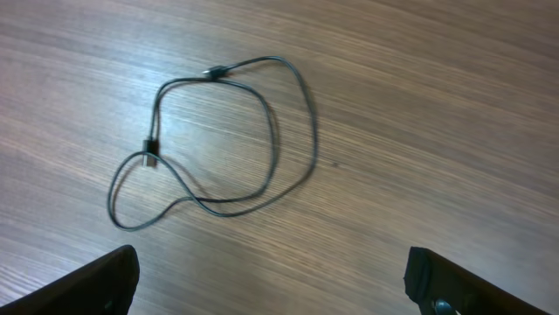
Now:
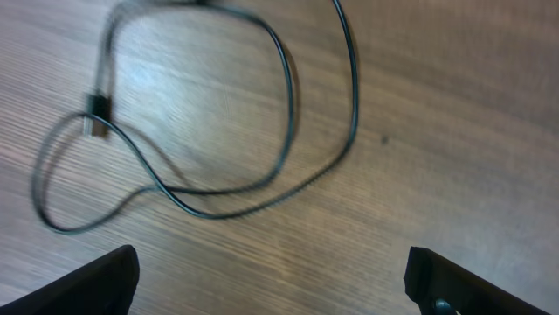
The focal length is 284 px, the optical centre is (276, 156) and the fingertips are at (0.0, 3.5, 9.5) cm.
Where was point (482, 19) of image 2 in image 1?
[394, 87]
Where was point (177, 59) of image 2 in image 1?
[200, 116]
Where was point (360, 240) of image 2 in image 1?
[321, 231]
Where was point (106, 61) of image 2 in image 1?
[156, 118]
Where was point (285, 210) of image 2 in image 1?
[270, 212]
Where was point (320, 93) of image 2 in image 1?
[292, 135]
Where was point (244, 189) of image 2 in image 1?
[244, 198]
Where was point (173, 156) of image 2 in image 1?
[198, 178]
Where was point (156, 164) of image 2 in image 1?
[188, 183]
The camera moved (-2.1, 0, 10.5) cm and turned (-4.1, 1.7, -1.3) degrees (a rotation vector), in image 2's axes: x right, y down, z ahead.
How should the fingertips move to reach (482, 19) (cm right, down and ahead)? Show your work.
Match in image 1: (394, 87)
Lens distortion: small
Corrected for the turn = (394, 87) rotated by (4.1, -1.7, 1.3) degrees = (388, 69)
Shift in x = 388 - 482 = -94 px
Pixels from centre = 388 - 276 = 112 px
Depth = (focal length · move right - pixels from centre · move ahead) / shift = (284 · (-2.1) - 112 · 10.5) / (-94) = (-596.4 - 1176) / (-94) = -1772.4 / (-94) = 18.9 cm
Right of the camera ≈ 13.9 cm
Down from the camera ≈ -9.2 cm
From the fingertips = (right, down, depth) - fingertips = (13.9, -9.2, 18.9) - (0.0, 3.5, 9.5) = (13.9, -12.7, 9.4) cm
Would closing now pinch that exact spot? no
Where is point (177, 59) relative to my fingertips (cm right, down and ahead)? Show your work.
Match in image 1: (200, 116)
Lens distortion: small
Corrected for the turn = (200, 116) rotated by (4.1, -1.7, 1.3) degrees = (191, 93)
Shift in y = 93 - 59 = 34 px
Pixels from centre = 93 - 156 = -63 px
Depth = (focal length · move down - pixels from centre · move ahead) / shift = (284 · 0 - (-63) · 10.5) / 34 = (0 - (-661.5)) / 34 = 661.5 / 34 = 19.5 cm
Right of the camera = (x - centre x) · depth / focal length = (177 - 276) · 19.5 / 284 = -6.8 cm
Down from the camera = (y - centre y) · depth / focal length = (59 - 156) · 19.5 / 284 = -6.7 cm
From the fingertips = (right, down, depth) - fingertips = (-6.8, -6.7, 19.5) - (0.0, 3.5, 9.5) = (-6.8, -10.2, 10.0) cm
Would closing now pinch that exact spot? no
